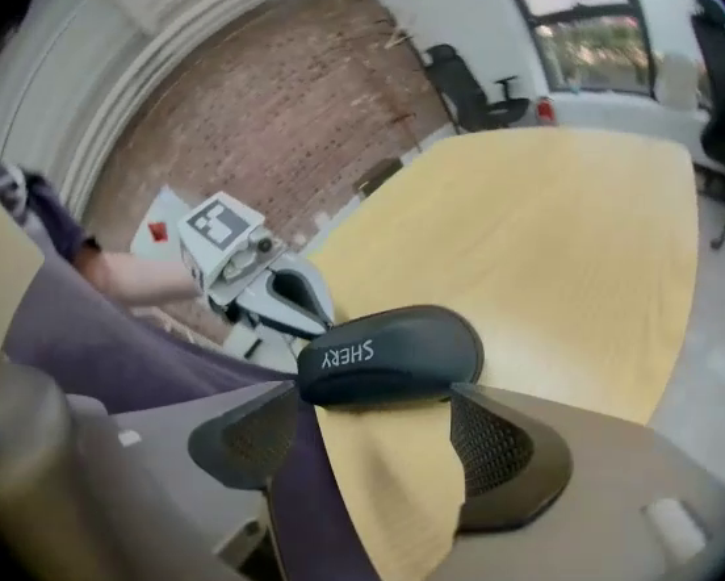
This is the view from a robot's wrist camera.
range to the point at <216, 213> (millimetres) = 172
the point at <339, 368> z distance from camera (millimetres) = 153
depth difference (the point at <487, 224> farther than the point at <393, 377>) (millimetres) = 68
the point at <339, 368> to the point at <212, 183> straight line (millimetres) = 2021
